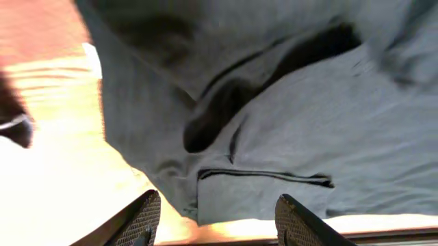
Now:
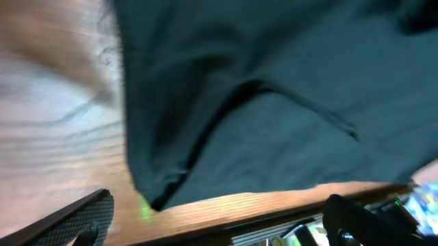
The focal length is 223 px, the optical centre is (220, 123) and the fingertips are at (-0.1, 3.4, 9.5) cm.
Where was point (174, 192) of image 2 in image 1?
[199, 218]
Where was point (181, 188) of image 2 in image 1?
[200, 216]
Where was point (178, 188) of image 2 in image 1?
[199, 216]
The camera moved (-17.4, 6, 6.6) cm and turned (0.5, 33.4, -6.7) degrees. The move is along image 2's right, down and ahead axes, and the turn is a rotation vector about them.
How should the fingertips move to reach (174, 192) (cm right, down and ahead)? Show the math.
Match in image 1: (199, 218)
Lens distortion: small
With the camera's turn undone = (199, 218) rotated by (-0.5, -33.4, 6.7) degrees = (24, 236)
Parallax in x = 24 − 174 = -150 px
Pixels from centre = 24 − 220 = -196 px
Depth = (focal length × move right − pixels from centre × move ahead) ÷ parallax = (223 × (-17.4) − (-196) × 6.6) ÷ (-150) = (-3880.2 − (-1293.6)) ÷ (-150) = -2586.6 ÷ (-150) = 17.2 cm
Right of the camera = (x − centre x) × depth ÷ focal length = (174 − 220) × 17.2 ÷ 223 = -3.5 cm
Down from the camera = (y − centre y) × depth ÷ focal length = (192 − 123) × 17.2 ÷ 223 = 5.3 cm
Offset = (right, down, depth) − fingertips = (-3.5, 5.3, 17.2) − (-0.1, 3.4, 9.5) = (-3.4, 1.9, 7.7) cm
Would closing now pinch that exact spot? no
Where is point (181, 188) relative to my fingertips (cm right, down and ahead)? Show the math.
Match in image 1: (200, 216)
Lens distortion: small
With the camera's turn undone = (200, 216) rotated by (-0.5, -33.4, 6.7) degrees = (26, 233)
Parallax in x = 26 − 181 = -155 px
Pixels from centre = 26 − 220 = -194 px
Depth = (focal length × move right − pixels from centre × move ahead) ÷ parallax = (223 × (-17.4) − (-194) × 6.6) ÷ (-155) = (-3880.2 − (-1280.4)) ÷ (-155) = -2599.8 ÷ (-155) = 16.8 cm
Right of the camera = (x − centre x) × depth ÷ focal length = (181 − 220) × 16.8 ÷ 223 = -2.9 cm
Down from the camera = (y − centre y) × depth ÷ focal length = (188 − 123) × 16.8 ÷ 223 = 4.9 cm
Offset = (right, down, depth) − fingertips = (-2.9, 4.9, 16.8) − (-0.1, 3.4, 9.5) = (-2.8, 1.5, 7.3) cm
Would closing now pinch that exact spot? no
